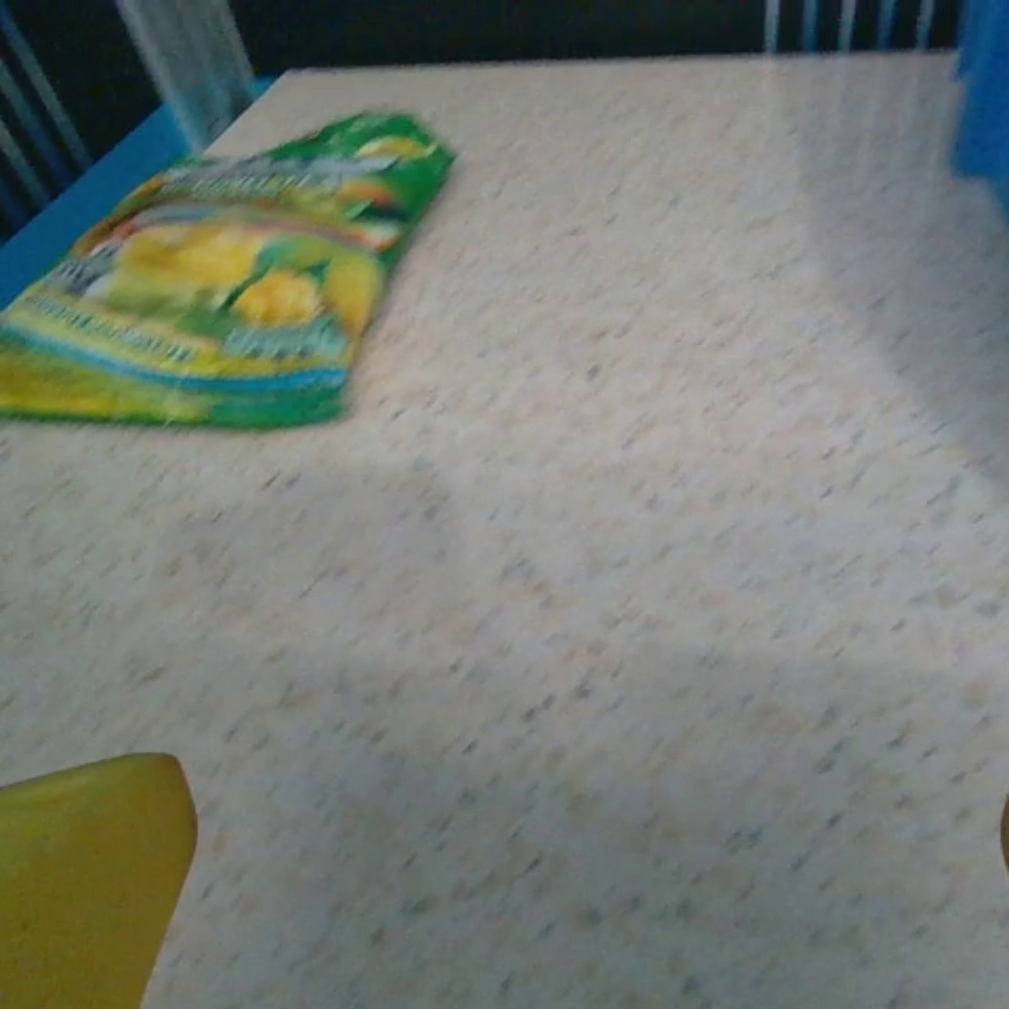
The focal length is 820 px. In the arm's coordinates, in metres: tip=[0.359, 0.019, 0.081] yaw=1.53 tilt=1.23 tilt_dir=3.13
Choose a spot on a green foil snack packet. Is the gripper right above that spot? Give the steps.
Green foil snack packet: at (217, 303)
Where the gripper would land: (620, 968)
Offset right in the picture ~ -0.126 m
Offset up in the picture ~ 0.186 m
Picture right, in the arm's axes = (cos(yaw), sin(yaw)) = (cos(1.53), sin(1.53)) = (0.041, 0.999)
Picture up, in the arm's axes = (-sin(yaw), cos(yaw)) = (-0.999, 0.041)
Move = offset right * picture right + offset up * picture up = -0.126 * (0.041, 0.999) + 0.186 * (-0.999, 0.041) = (-0.191, -0.118) m
Goal = tip + move = (0.359, 0.019) + (-0.191, -0.118) = (0.168, -0.099) m
Distance to move = sqrt((-0.191)**2 + (-0.118)**2) = 0.225 m
Lined up (within 0.02 m)? 0.225 >= 0.02, so no
